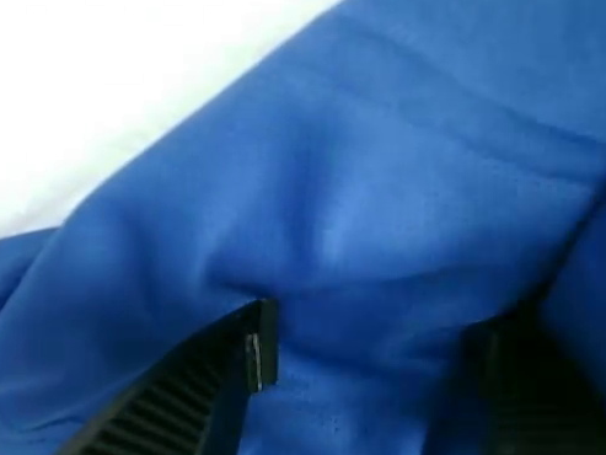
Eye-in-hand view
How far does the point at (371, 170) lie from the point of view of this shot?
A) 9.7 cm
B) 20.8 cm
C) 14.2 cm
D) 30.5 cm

A) 9.7 cm

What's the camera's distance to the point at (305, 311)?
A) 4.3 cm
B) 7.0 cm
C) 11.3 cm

C) 11.3 cm

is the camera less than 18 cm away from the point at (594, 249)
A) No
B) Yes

B) Yes

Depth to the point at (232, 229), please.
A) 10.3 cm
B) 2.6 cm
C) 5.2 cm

A) 10.3 cm

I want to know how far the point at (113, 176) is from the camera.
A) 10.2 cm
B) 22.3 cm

A) 10.2 cm

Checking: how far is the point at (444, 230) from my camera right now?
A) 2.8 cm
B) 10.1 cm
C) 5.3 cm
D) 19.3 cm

B) 10.1 cm

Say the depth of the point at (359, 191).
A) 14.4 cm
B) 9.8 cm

B) 9.8 cm

